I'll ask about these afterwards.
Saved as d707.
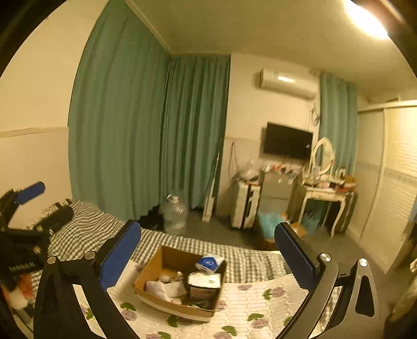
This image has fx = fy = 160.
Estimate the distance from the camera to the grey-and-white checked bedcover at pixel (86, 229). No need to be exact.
approximately 0.57 m
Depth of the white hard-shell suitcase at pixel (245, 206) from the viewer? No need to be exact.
approximately 1.96 m
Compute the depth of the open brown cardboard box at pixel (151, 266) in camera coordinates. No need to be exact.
approximately 0.42 m
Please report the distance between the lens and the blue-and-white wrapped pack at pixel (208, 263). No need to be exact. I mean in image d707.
approximately 0.40 m
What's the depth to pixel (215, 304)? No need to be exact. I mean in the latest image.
approximately 0.32 m
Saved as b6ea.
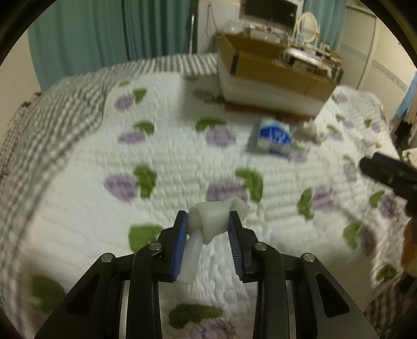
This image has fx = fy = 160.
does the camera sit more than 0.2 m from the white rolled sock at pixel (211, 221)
no
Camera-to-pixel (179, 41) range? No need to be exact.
approximately 1.41 m
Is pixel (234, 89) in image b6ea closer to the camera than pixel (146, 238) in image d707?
yes
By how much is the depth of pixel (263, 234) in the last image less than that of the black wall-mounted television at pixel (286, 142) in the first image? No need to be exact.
1.92 m
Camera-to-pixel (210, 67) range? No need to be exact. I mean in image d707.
approximately 2.08 m
